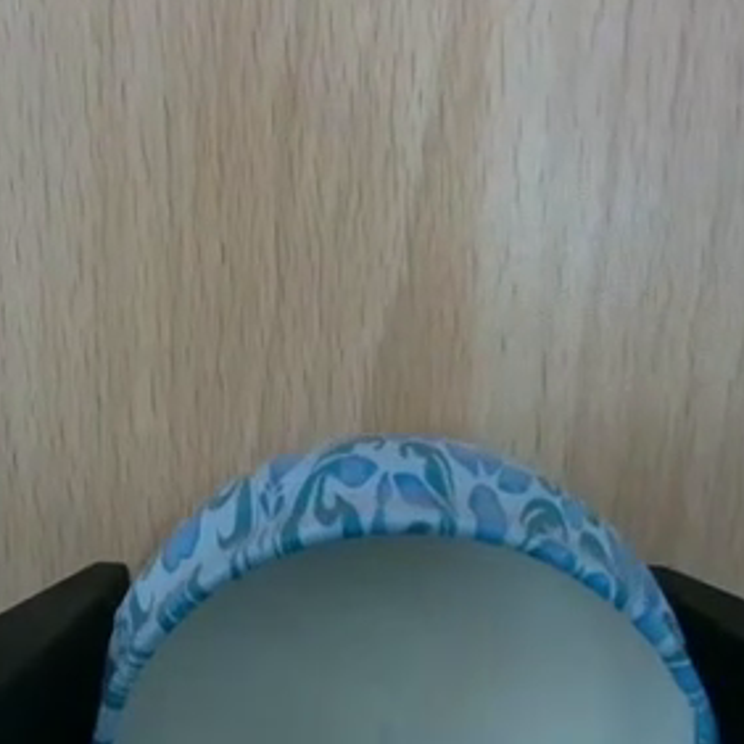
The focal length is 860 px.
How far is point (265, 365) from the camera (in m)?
0.255
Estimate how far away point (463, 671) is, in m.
0.096
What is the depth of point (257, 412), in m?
0.258
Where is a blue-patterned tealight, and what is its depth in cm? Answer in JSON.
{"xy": [407, 737], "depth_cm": 9.7}
